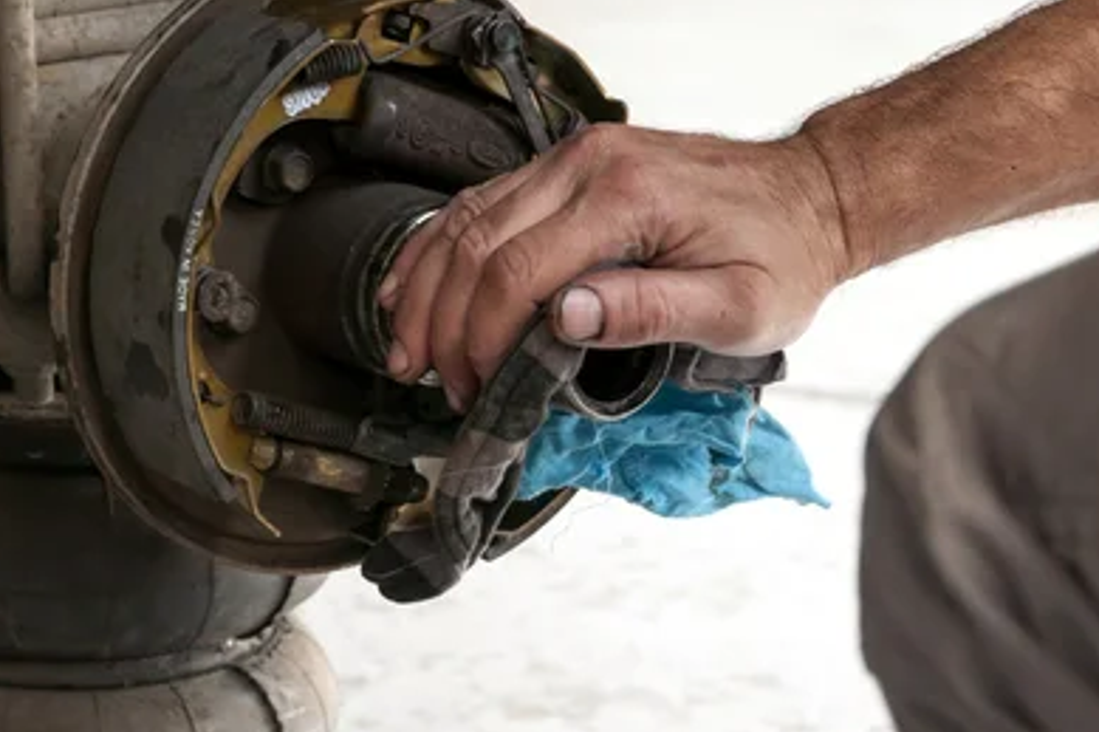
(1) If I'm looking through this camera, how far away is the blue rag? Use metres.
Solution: 1.74
